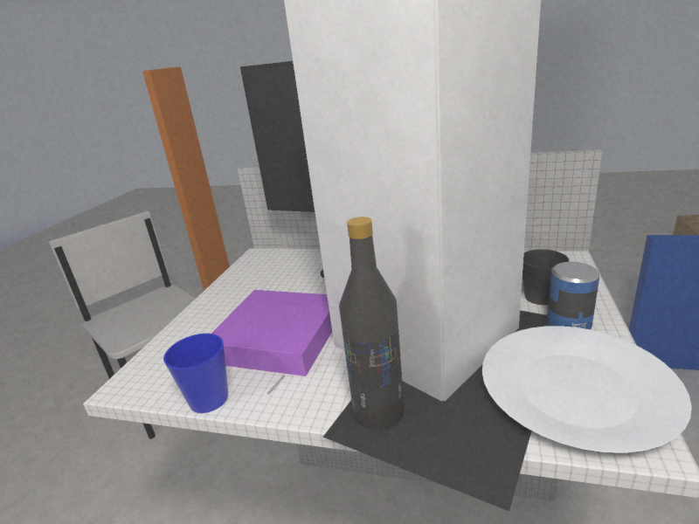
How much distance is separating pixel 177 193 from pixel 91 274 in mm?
573

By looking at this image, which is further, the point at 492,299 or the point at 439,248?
the point at 492,299

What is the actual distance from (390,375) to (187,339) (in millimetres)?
339

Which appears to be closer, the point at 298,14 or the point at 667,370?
the point at 298,14

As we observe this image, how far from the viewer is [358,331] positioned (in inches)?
22.22

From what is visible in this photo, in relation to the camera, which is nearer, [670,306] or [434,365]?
[434,365]

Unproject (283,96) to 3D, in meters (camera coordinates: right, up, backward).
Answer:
(-0.147, 0.368, -0.997)

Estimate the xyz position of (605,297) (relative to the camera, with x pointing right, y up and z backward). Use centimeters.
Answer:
(50.0, -6.9, -87.6)

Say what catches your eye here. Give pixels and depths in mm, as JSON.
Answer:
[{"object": "cup", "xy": [202, 377], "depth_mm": 664}, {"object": "plate", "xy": [586, 389], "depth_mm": 656}, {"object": "box", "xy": [276, 332], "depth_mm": 802}]

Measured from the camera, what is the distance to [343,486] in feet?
5.372

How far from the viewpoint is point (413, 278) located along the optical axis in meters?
0.614

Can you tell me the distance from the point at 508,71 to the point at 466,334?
36.8 cm

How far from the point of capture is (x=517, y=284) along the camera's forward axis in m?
0.763

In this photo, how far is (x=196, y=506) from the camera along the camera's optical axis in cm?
162.7

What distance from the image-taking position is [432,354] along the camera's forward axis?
646 millimetres

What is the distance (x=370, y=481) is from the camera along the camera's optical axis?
164.2 cm

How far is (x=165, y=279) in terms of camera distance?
221.9cm

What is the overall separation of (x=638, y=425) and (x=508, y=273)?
0.881 feet
